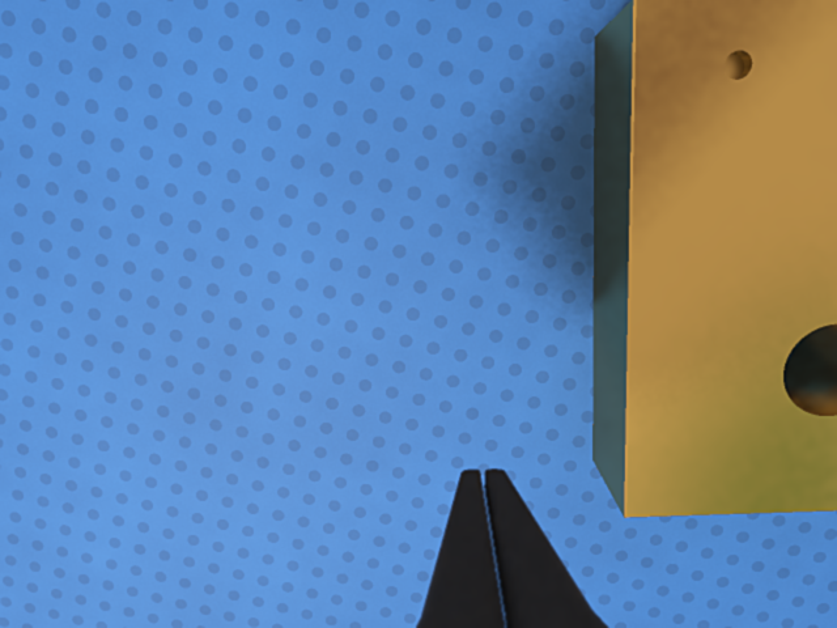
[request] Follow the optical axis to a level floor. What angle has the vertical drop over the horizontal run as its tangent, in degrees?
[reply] 77
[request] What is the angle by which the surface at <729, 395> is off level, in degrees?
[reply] 0
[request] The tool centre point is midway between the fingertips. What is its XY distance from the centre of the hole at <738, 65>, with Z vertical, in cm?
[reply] 9.8
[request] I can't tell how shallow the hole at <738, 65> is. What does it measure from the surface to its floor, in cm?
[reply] 0.4
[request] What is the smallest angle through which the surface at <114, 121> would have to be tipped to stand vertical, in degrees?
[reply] 90
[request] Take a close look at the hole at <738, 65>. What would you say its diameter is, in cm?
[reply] 0.7
